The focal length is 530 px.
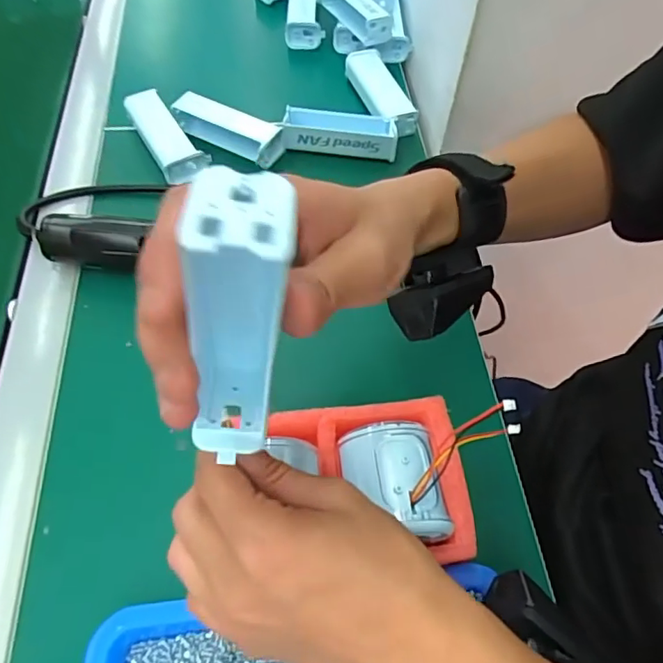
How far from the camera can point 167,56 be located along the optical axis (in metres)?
0.777

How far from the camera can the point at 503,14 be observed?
1.322ft

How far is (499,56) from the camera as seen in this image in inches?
17.09

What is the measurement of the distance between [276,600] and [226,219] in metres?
0.132

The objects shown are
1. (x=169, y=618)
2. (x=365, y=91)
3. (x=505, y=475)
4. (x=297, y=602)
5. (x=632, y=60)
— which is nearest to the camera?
(x=297, y=602)

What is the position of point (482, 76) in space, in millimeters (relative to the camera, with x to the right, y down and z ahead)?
(125, -212, 441)

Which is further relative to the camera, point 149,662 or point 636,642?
point 636,642

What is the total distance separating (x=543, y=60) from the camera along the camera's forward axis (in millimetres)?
451

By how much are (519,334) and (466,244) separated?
1.784 feet

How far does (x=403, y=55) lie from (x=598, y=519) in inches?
19.19

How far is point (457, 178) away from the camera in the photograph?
0.835 ft

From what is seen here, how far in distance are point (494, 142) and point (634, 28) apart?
0.138 meters

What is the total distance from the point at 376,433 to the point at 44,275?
28.9 cm

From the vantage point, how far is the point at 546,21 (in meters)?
0.424

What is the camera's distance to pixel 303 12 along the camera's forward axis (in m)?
0.654

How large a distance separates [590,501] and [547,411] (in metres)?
0.101

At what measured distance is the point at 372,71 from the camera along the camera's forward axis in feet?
1.767

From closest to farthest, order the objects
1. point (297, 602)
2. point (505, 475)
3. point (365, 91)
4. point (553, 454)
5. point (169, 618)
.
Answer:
point (297, 602), point (169, 618), point (505, 475), point (553, 454), point (365, 91)

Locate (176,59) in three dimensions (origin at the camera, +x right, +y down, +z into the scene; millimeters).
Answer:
(-229, -402, 784)

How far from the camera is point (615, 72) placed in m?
0.480

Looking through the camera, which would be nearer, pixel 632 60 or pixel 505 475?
pixel 505 475

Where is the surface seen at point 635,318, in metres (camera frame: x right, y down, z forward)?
(0.431, -0.018, 0.753)

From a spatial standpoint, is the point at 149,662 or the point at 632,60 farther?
the point at 632,60
